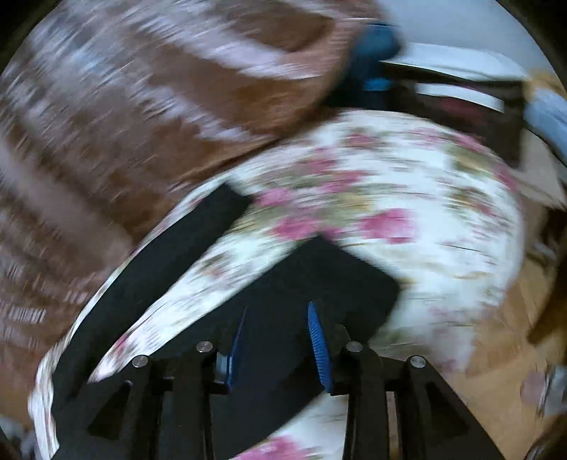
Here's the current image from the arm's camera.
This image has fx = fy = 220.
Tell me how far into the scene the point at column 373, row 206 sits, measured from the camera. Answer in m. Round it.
0.26 m

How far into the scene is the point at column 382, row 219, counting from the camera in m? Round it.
0.24 m

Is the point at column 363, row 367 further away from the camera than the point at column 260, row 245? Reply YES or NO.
NO

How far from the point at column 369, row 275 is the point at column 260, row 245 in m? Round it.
0.16 m

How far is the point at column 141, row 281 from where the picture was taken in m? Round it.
0.33 m

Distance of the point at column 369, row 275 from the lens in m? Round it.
0.20 m

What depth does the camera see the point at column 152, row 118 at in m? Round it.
0.35 m

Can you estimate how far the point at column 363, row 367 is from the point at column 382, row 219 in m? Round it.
0.22 m

